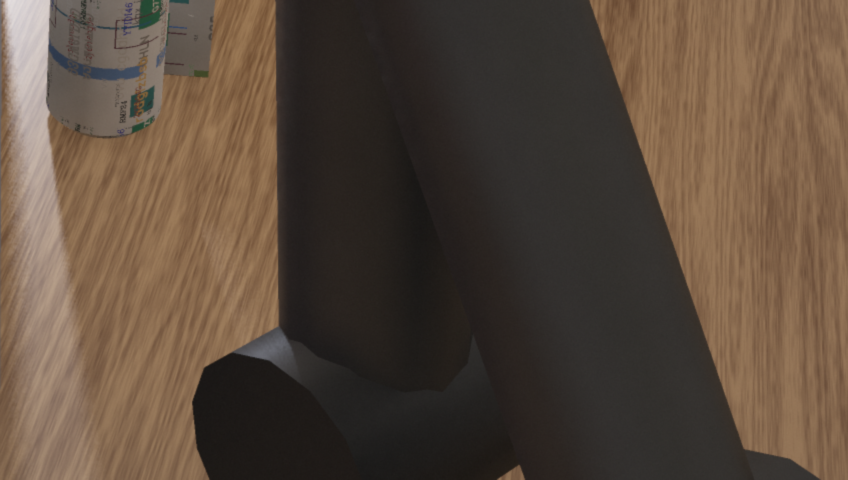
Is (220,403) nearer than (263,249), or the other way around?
(220,403)

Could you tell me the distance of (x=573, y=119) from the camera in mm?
798

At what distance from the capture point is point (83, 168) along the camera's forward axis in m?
1.254

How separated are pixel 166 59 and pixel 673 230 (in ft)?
1.029

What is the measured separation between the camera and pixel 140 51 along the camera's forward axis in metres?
1.243

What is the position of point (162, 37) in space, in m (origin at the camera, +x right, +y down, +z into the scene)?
(-0.145, -0.113, 1.256)

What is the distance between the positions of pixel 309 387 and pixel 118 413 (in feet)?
0.745

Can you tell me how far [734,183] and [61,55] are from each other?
0.397 m

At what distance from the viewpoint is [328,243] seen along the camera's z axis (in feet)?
2.912

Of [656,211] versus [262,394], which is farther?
[262,394]

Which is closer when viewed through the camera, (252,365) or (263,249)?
(252,365)

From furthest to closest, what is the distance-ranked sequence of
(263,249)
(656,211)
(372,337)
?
1. (263,249)
2. (372,337)
3. (656,211)

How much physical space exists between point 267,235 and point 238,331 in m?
0.083

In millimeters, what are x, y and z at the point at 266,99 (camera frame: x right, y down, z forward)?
(-93, -83, 1330)

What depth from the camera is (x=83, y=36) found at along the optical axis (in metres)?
1.231

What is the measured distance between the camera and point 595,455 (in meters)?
0.810

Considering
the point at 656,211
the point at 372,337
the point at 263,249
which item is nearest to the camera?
the point at 656,211

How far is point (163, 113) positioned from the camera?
130.5 cm

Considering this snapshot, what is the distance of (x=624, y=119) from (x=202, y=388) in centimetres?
24.0

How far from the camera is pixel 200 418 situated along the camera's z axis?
966 mm

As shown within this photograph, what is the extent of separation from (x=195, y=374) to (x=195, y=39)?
0.867 feet

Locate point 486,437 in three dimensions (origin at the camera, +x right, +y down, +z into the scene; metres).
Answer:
(0.026, 0.083, 0.951)

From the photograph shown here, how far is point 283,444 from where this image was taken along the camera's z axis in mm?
929
